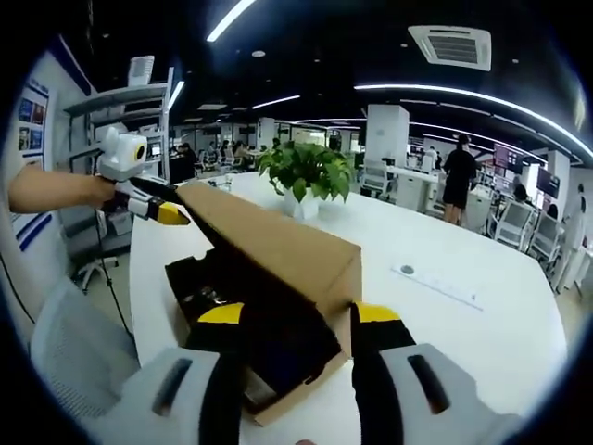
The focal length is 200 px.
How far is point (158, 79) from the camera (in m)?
2.27
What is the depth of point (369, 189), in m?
3.29
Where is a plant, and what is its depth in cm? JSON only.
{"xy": [299, 166], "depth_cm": 64.4}
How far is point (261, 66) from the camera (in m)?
3.00
